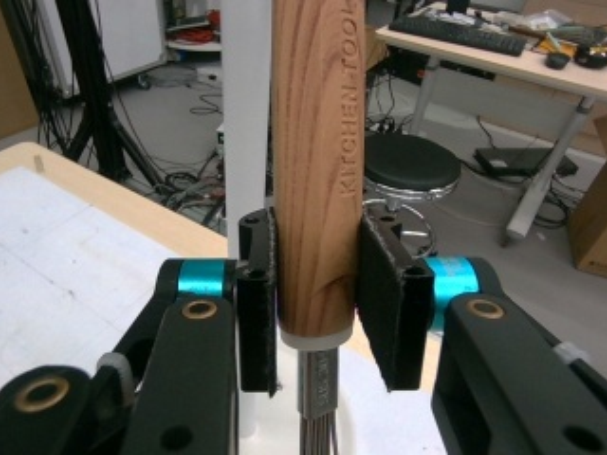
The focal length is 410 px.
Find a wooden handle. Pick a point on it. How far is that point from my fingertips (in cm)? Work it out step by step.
Where the fingertips would meet: pixel (305, 251), depth ≈ 11.2 cm
Wooden handle: pixel (319, 25), depth ≈ 8.6 cm
Forward = object depth − fingertip depth = 8.6 − 11.2 = -2.6 cm
Right of the fingertips ≈ 0.1 cm
Down from the fingertips ≈ -4.9 cm
Straight-line distance = √(forward² + right² + down²) = √((-2.6)² + 0.1² + (-4.9)²) = 5.5 cm
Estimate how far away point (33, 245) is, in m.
0.57
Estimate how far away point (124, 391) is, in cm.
6.6
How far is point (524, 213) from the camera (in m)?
1.59
